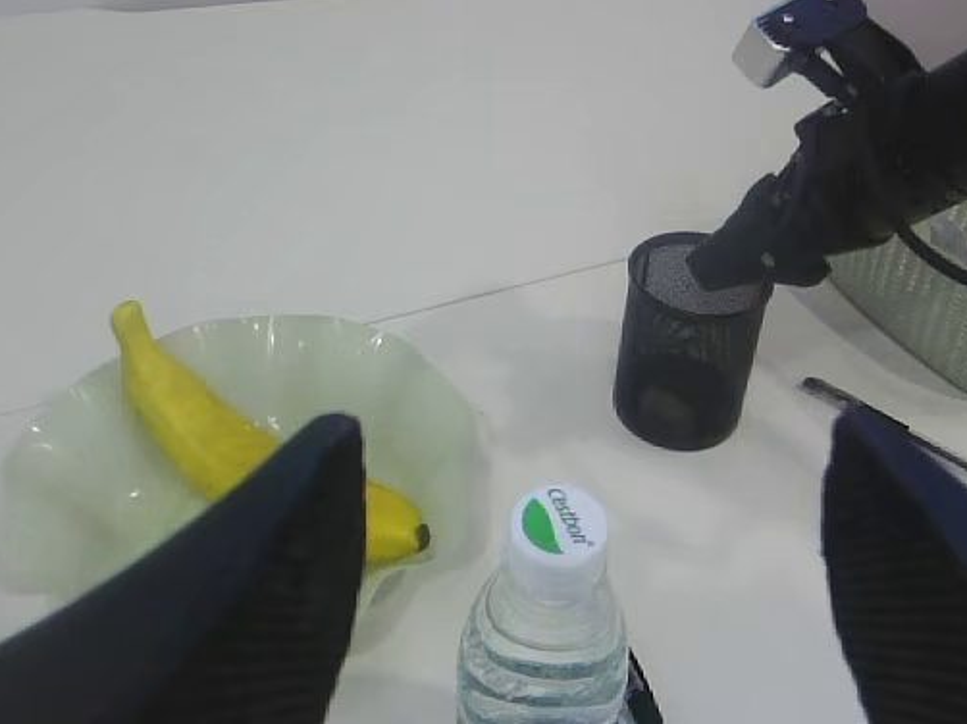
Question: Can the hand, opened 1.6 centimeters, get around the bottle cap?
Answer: No.

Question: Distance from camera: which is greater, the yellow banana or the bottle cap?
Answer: yellow banana

